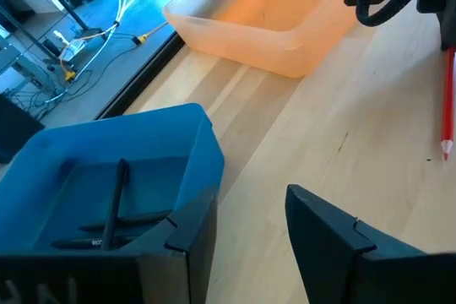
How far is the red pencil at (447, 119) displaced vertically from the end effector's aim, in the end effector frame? Up 0.3in.
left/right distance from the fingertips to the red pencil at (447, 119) Right 6.6in.
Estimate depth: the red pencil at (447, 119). 8.6in.
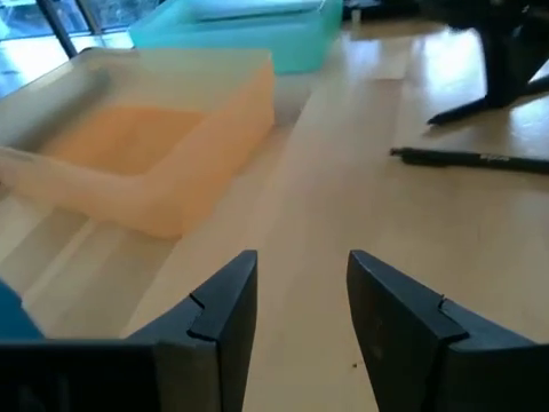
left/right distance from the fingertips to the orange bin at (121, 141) Left 6.7in.
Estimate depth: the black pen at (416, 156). 11.3in.
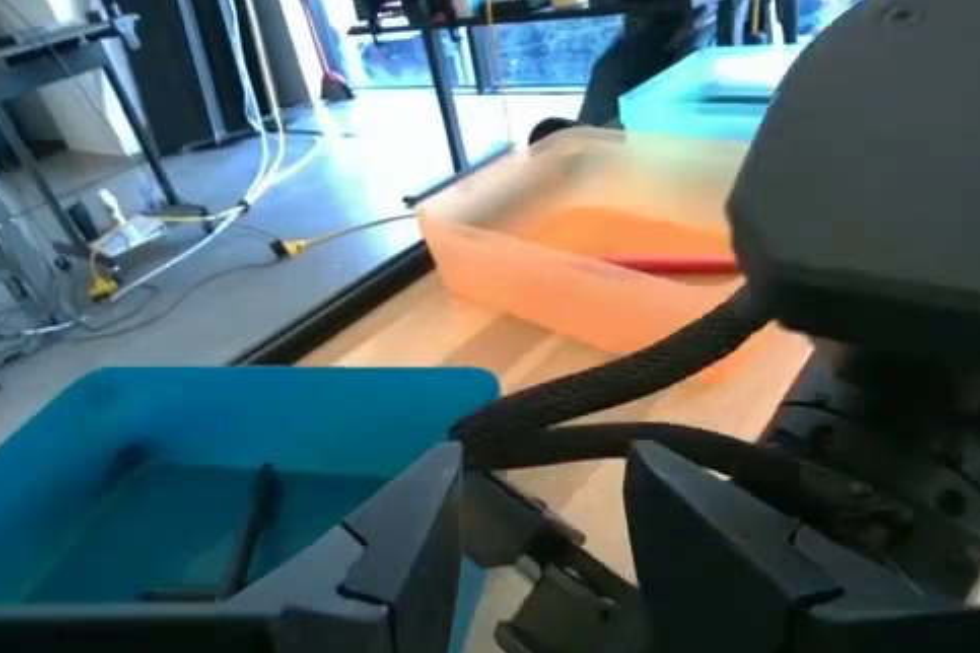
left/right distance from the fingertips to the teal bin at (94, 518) Left 9.0in.
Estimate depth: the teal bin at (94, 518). 14.4in.
